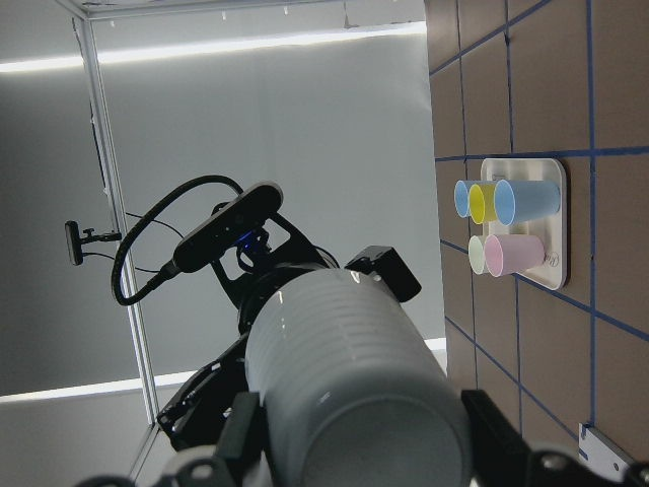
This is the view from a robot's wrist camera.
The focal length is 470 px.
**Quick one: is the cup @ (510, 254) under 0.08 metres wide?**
yep

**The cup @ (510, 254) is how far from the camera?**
Maybe 81.2 centimetres.

